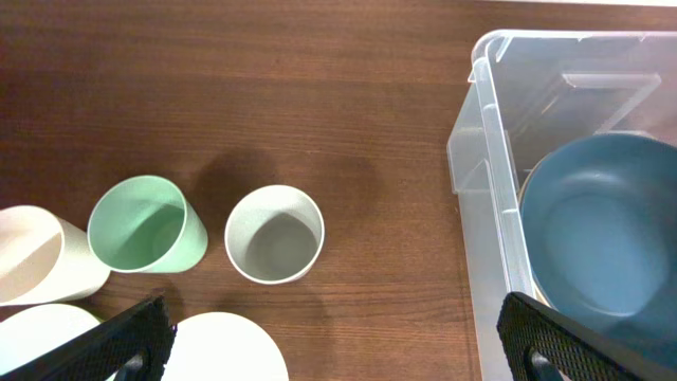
Please tell me whether the spot at (592, 92) or the spot at (133, 167) is farther from the camera.
A: the spot at (592, 92)
B: the spot at (133, 167)
B: the spot at (133, 167)

Estimate depth: the spot at (259, 239).
A: 34.0 centimeters
B: 14.3 centimeters
C: 52.6 centimeters
D: 22.0 centimeters
A: 34.0 centimeters

Is the spot at (142, 264) nearer to the camera than the spot at (76, 32), or the other way round?
A: the spot at (76, 32)
B: the spot at (142, 264)
B: the spot at (142, 264)

is the spot at (493, 310) closer than 20 centimeters to the camera
A: Yes
B: No
B: No

Has the spot at (165, 348) got more than 20 centimeters of space between it and the camera?
A: No
B: Yes
A: No

Between the spot at (133, 167) and the spot at (142, 264), how far is it?
A: 6.0 centimeters
B: 12.4 centimeters
C: 2.9 centimeters
B: 12.4 centimeters

